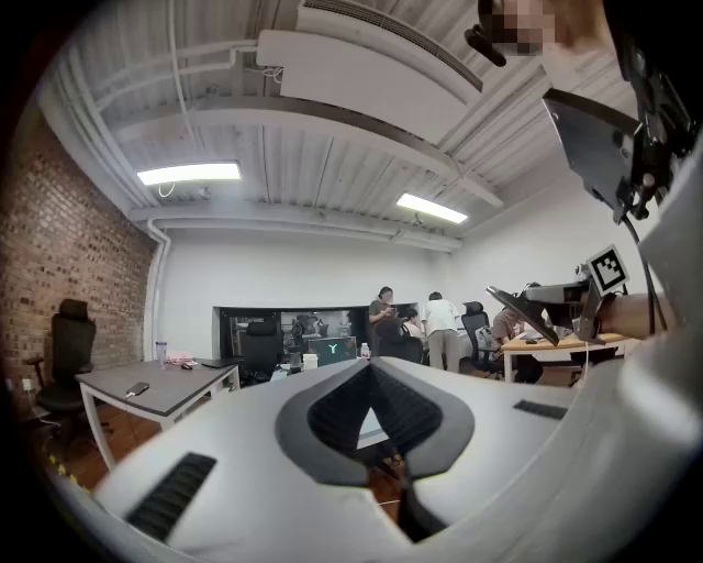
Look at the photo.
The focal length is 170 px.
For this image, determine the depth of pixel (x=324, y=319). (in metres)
Around 2.61 m.
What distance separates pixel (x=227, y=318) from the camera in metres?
The depth is 2.14 m.
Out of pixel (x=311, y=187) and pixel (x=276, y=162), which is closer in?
Looks like pixel (x=276, y=162).
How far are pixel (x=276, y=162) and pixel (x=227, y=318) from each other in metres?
It's about 2.29 m.
